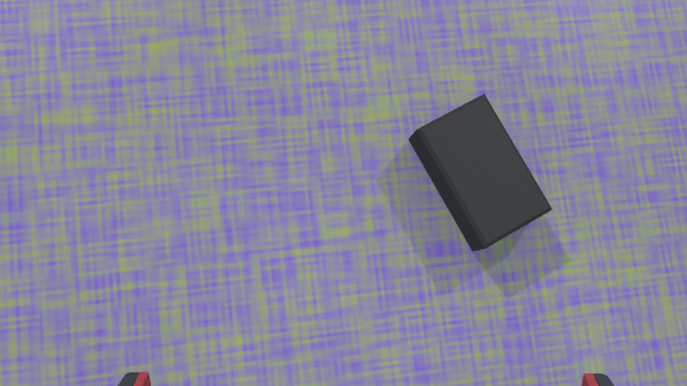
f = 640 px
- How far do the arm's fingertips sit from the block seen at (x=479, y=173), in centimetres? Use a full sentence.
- The straight-line distance between the gripper tips and the block seen at (x=479, y=173) is 6.6 centimetres.
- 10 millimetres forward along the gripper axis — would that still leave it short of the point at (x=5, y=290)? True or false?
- True
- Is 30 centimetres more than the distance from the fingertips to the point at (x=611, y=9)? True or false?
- True
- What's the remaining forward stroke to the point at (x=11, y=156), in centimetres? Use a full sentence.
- In the pointing direction, the distance still to close between the jaws and the point at (x=11, y=156) is 4.9 centimetres.
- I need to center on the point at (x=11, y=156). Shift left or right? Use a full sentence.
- Relative to my fingers, the point at (x=11, y=156) is on my left.
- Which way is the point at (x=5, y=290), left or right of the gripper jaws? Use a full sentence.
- For alignment with the point at (x=5, y=290), the direction of travel is left.
